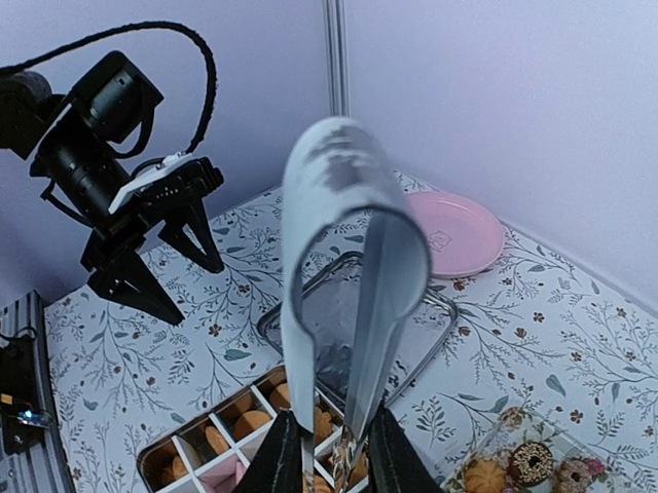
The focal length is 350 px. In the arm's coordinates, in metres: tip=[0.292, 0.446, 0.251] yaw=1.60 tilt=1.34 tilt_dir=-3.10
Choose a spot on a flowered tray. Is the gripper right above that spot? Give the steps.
Flowered tray: pixel (579, 469)
Spot straight below the gripper: (334, 423)
Offset right in the image ≈ 0.217 m
Offset up in the image ≈ 0.000 m
Image right, in the arm's axes = (cos(yaw), sin(yaw)) = (cos(1.60), sin(1.60)) = (-0.029, 1.000)
Image up, in the arm's axes = (-sin(yaw), cos(yaw)) = (-1.000, -0.029)
Move = offset right × image right + offset up × image up = 0.217 × (-0.029, 1.000) + 0.000 × (-1.000, -0.029) = (-0.006, 0.217) m
Goal = tip + move = (0.292, 0.446) + (-0.006, 0.217) = (0.286, 0.663) m
Length of the move = √((-0.006)² + 0.217²) = 0.217 m
Lined up (within 0.02 m)? 0.217 ≥ 0.02, so no
